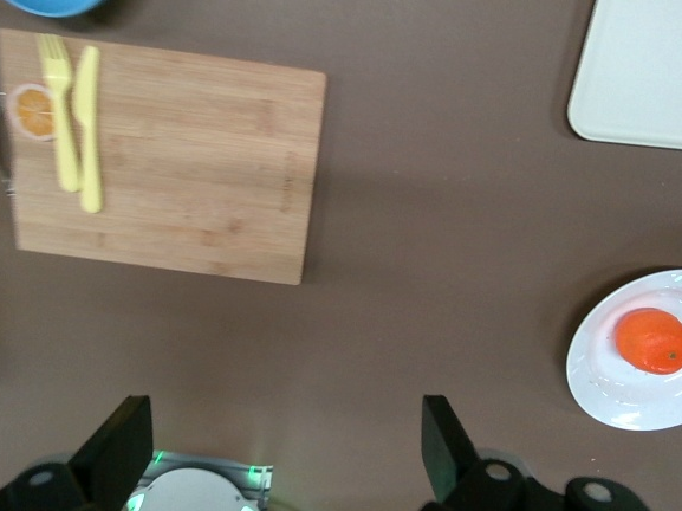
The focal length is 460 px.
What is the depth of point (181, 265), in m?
0.529
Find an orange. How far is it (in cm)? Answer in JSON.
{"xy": [653, 340], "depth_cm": 51.3}
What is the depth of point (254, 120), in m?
0.474
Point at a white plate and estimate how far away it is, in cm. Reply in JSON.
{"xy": [627, 398], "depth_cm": 58.7}
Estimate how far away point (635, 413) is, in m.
0.589
